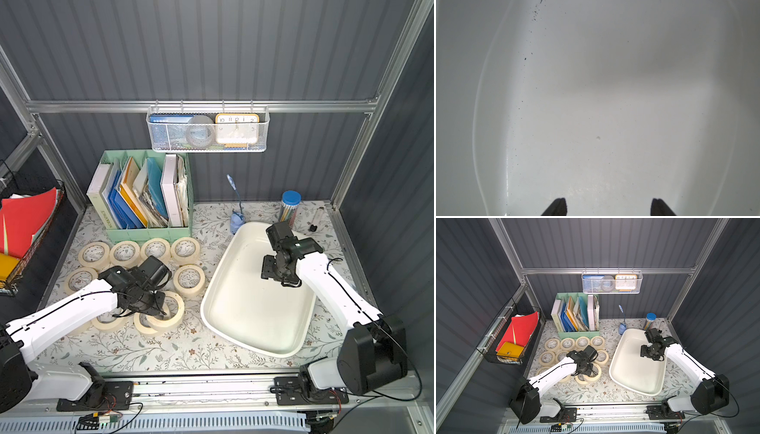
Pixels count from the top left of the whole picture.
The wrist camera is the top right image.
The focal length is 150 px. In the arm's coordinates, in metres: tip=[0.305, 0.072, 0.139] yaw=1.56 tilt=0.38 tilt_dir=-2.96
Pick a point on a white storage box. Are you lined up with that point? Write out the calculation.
White storage box: at (610, 98)
Where the gripper would land: (618, 151)
Offset right in the picture ~ -0.013 m
Offset up in the picture ~ 0.075 m
Picture right, in the arm's axes = (cos(yaw), sin(yaw)) = (cos(1.56), sin(1.56)) = (0.011, 1.000)
Picture up, in the arm's axes = (-sin(yaw), cos(yaw)) = (-1.000, 0.011)
Move = offset right * picture right + offset up * picture up = -0.013 * (0.011, 1.000) + 0.075 * (-1.000, 0.011) = (-0.075, -0.012) m
New position = tip + move = (0.305, 0.072) + (-0.075, -0.012) = (0.230, 0.060) m
Length of the move = sqrt((-0.075)**2 + (-0.012)**2) = 0.076 m
Lined up (within 0.02 m)? 0.076 >= 0.02, so no
